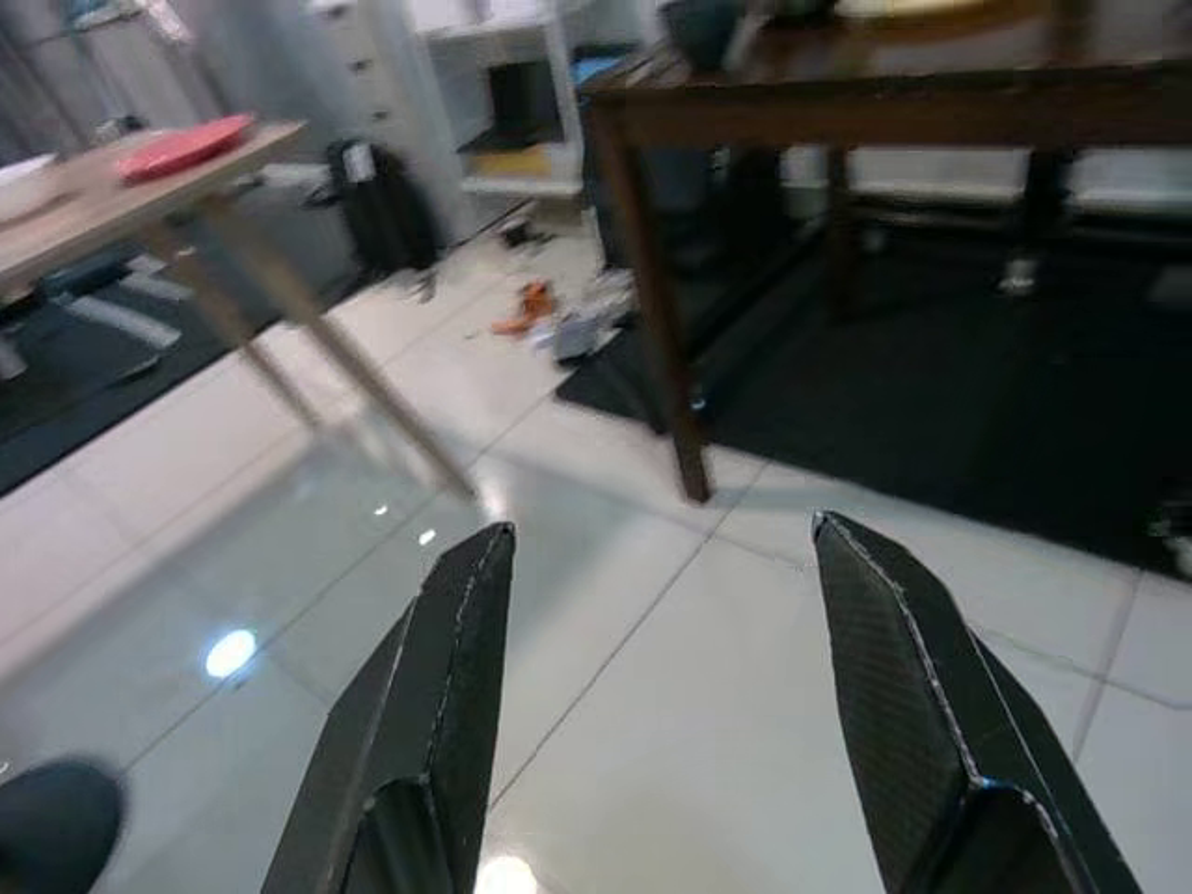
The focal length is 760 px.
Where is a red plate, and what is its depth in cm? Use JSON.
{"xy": [181, 148], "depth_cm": 98.2}
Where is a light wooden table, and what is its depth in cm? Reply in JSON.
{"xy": [140, 189], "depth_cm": 92.9}
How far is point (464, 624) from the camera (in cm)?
8.3
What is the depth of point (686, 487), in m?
1.183
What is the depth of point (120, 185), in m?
0.986
